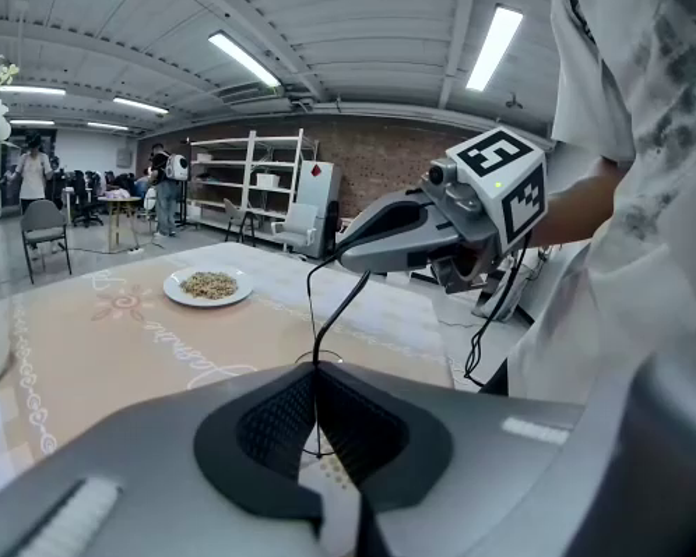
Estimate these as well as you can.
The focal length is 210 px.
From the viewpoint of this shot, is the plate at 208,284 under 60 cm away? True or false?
true

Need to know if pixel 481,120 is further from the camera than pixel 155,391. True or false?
true

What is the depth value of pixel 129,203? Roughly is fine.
186 cm

